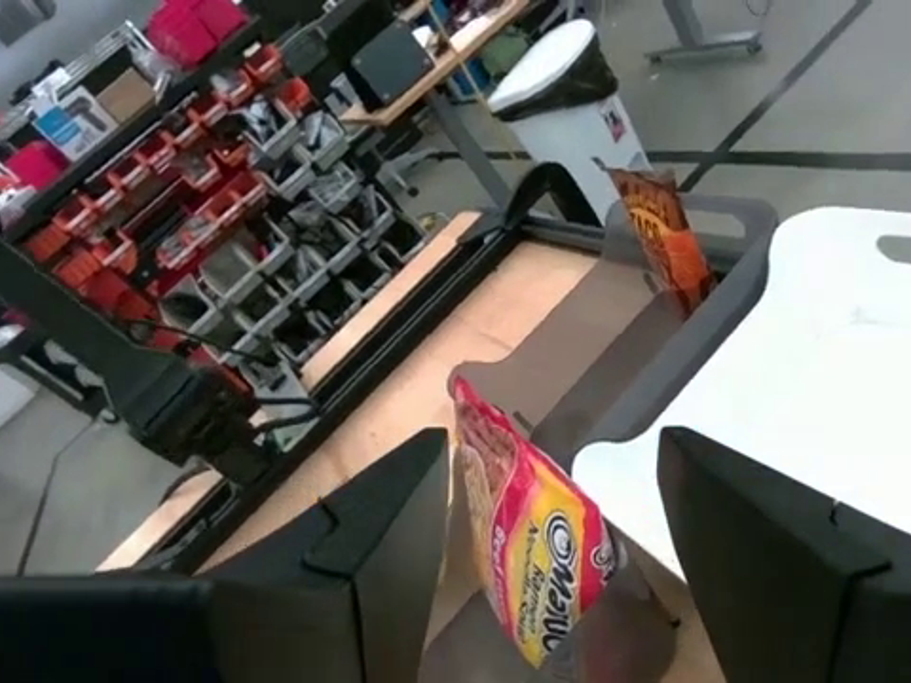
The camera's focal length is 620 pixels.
would 19 cm of forward travel leave the gripper short of the ramen packet at pixel 541,541
=> Nope
In the camera on the hand, the ramen packet at pixel 541,541 is how much up or down from the gripper center line?
=> 11.4 cm down relative to the gripper axis.
